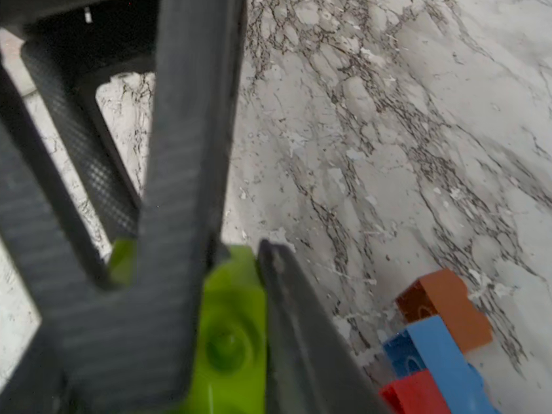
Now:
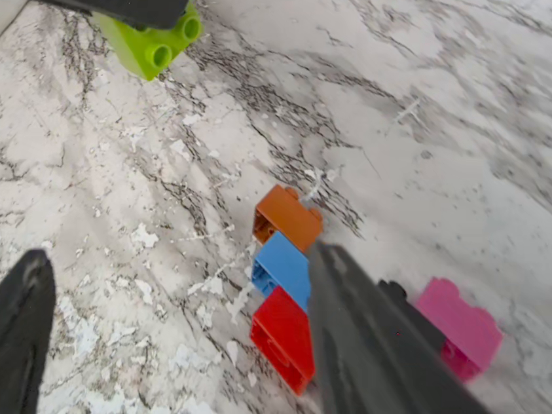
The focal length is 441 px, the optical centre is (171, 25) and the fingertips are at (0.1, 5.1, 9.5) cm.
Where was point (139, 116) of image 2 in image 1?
[303, 126]
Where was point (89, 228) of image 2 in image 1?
[232, 204]
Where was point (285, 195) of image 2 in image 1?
[456, 284]
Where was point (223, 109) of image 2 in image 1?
[392, 161]
